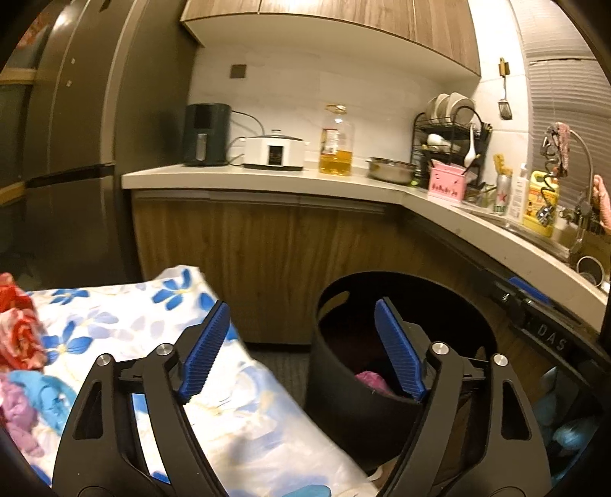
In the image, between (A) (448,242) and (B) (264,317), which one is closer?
(A) (448,242)

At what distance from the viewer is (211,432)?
0.146m

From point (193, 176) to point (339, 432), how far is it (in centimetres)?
74.0

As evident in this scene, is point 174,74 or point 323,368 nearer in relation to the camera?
point 323,368

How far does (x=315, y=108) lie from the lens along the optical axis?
111.2 cm

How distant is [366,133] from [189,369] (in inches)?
53.62

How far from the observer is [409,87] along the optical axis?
107.5cm

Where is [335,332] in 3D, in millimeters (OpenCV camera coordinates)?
(48, 129, 319)

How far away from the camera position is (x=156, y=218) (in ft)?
2.330

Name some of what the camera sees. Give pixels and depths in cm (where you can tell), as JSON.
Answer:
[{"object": "floral cloth", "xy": [114, 325], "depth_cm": 23.8}, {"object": "pink bag", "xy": [372, 380]}, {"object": "air fryer", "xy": [206, 133], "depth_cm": 89.0}]

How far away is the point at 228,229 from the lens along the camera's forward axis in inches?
29.42

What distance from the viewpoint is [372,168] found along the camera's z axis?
1.097 meters

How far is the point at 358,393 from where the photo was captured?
15.1 cm

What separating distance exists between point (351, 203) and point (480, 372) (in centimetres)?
72.0

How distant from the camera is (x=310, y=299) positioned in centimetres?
87.6

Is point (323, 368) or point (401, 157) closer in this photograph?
point (323, 368)

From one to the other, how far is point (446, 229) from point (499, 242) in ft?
0.666

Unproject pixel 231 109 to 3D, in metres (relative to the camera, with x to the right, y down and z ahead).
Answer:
(-0.383, -0.723, 1.073)
